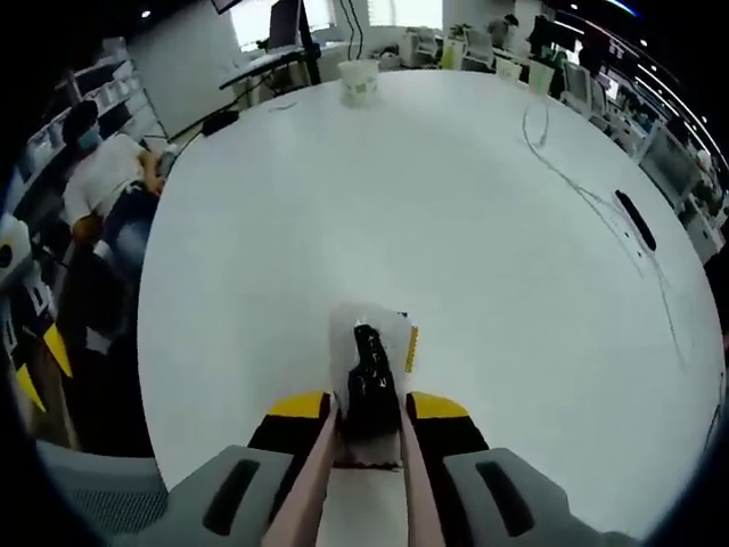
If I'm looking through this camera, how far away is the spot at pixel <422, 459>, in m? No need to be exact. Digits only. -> 0.06
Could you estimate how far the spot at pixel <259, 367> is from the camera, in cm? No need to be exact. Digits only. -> 15
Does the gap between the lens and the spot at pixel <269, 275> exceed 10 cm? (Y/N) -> Y.
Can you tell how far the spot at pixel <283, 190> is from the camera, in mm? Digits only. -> 236
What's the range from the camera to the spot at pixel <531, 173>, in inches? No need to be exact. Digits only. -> 9
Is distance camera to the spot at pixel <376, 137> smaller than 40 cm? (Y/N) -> Y.
